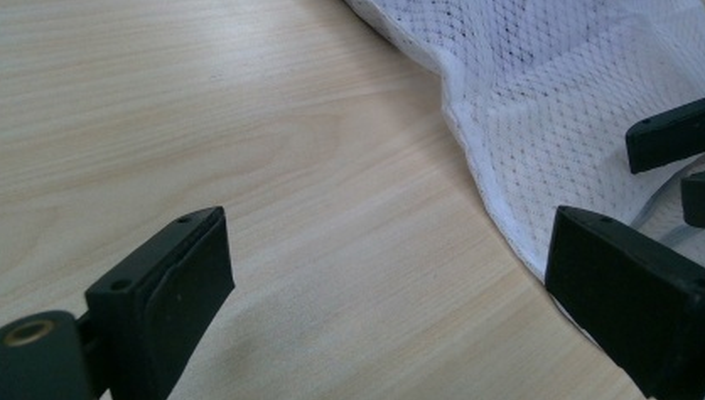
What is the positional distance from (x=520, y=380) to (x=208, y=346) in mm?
116

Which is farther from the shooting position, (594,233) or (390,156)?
(390,156)

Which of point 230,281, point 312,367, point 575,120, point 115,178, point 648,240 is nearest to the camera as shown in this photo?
point 648,240

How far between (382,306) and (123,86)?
0.510 feet

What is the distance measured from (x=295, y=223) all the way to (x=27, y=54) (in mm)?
150

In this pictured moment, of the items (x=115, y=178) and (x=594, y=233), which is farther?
(x=115, y=178)

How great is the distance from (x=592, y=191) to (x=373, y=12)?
153 mm

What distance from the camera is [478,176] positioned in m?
0.179

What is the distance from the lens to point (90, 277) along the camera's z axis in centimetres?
12.9

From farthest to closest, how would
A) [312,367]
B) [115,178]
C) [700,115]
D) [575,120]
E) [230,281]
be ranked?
[575,120]
[700,115]
[115,178]
[312,367]
[230,281]

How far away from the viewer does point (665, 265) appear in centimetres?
6.7

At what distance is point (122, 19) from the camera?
7.48 inches

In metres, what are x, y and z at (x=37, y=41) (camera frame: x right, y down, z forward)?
(-0.150, -0.076, 0.173)

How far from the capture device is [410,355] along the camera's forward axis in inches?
5.36

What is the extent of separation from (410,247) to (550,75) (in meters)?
0.149

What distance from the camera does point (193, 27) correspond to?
19.7cm

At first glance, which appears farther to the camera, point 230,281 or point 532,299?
point 532,299

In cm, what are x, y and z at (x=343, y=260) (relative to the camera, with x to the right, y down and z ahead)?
(-0.4, 2.5, 15.0)

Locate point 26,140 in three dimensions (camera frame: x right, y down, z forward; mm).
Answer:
(-135, -24, 149)

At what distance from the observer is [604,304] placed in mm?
79

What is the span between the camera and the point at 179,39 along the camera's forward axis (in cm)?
19.2

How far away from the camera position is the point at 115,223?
0.460ft

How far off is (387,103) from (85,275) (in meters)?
0.155
